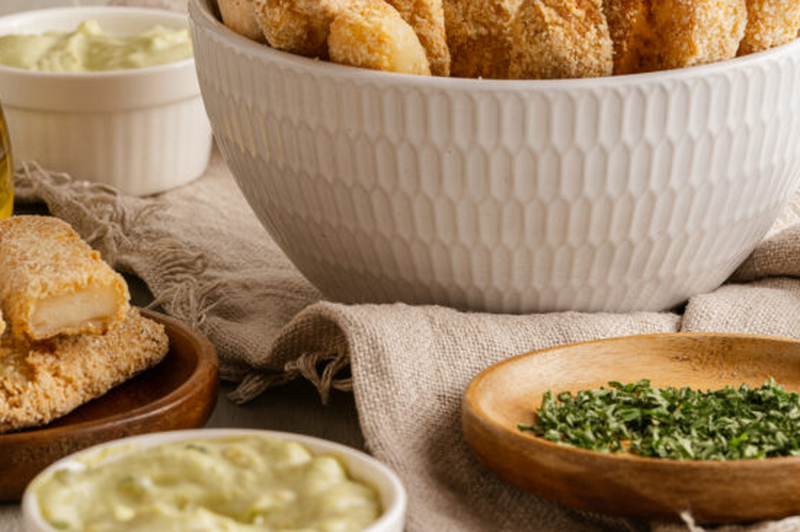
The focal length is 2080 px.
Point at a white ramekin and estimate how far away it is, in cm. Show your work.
Position in the image: (191, 435)
Opposite edges: (37, 476), (400, 481)
Size in the image = sqrt((400 - 37)^2 + (481 - 476)^2) = 363 px
Real size ≈ 7.7 cm
Depth = focal length * real size / size in the image = 2080 * 7.7 / 363 = 44.1 cm
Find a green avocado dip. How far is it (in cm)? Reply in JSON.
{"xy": [90, 50], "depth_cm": 70.5}
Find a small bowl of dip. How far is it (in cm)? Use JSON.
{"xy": [101, 93], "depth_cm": 67.4}
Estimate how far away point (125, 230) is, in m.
0.626
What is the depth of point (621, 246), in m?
0.523
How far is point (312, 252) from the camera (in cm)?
54.9
